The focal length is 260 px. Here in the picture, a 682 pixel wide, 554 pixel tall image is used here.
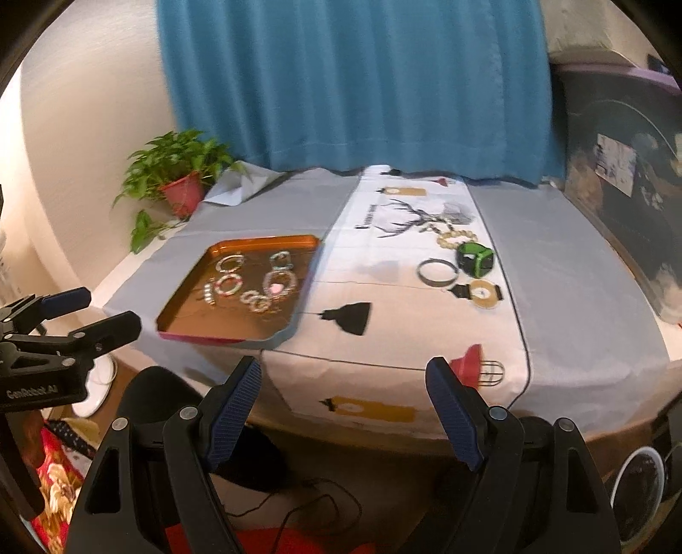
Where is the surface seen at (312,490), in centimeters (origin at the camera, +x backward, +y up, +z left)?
(-56.0, -55.3, 8.2)

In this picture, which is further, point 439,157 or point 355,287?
point 439,157

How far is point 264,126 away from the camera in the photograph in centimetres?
70.4

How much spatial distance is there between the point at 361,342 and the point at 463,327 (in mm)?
124

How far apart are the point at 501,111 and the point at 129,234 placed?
45.29 inches

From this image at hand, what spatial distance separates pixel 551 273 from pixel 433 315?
0.240 meters

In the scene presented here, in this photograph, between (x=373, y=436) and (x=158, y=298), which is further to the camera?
(x=373, y=436)

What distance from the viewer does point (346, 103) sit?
61.4 centimetres

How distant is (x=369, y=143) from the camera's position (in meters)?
0.711

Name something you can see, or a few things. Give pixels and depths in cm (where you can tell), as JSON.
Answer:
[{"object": "green watch", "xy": [475, 259], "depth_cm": 33.7}, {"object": "dark bangle", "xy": [436, 272]}, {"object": "beaded bracelet", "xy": [455, 238]}, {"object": "orange tray", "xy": [187, 315], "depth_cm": 37.3}]

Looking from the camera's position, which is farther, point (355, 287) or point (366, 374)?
point (355, 287)

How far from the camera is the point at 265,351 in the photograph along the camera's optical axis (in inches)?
11.89

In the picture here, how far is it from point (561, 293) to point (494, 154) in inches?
17.93

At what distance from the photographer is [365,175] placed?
0.768 m

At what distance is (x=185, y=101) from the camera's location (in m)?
0.658

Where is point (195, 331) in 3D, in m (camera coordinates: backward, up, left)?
(-0.344, -0.065, 0.219)

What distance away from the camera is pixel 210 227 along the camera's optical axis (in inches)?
24.76

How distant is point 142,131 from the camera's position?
0.574 m
